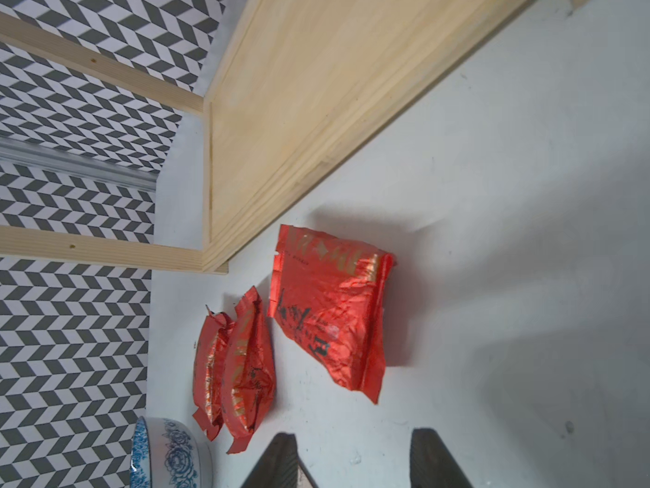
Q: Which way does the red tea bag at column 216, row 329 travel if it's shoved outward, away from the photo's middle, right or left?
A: Left.
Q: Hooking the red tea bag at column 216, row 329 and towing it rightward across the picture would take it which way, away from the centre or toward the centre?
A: Toward the centre.
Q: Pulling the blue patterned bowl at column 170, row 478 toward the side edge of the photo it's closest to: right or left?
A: Left.
